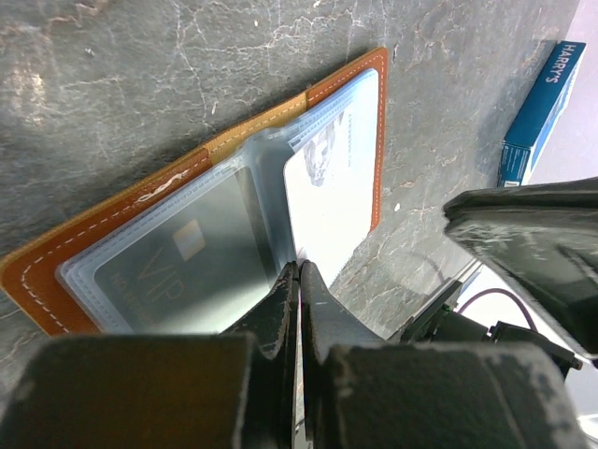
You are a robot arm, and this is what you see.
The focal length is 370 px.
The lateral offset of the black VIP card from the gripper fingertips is 0.032 metres left.
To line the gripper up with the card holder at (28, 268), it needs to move 0.060 metres left.
